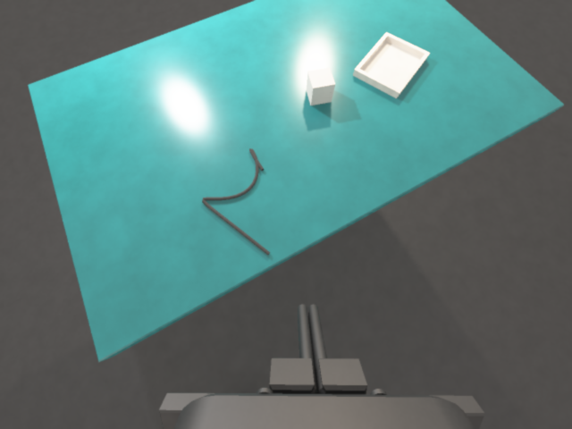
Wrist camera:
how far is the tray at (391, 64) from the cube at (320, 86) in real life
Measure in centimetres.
17.6 cm.
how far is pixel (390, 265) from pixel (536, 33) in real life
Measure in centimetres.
198.5 cm.
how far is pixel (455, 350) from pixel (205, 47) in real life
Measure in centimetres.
141.5 cm.
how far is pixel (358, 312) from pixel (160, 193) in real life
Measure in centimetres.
100.0 cm.
